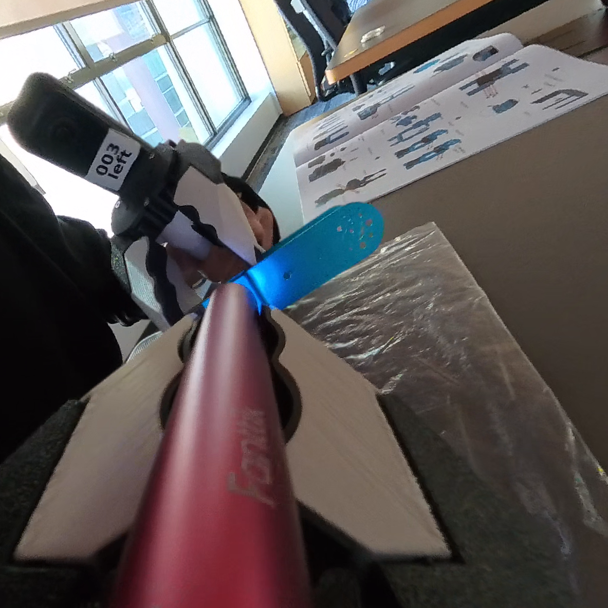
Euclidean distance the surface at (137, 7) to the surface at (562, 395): 412.3 centimeters.
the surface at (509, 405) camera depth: 19.9 centimeters.
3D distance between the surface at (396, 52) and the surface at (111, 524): 125.8 centimeters.
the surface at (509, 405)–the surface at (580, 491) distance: 4.5 centimeters.
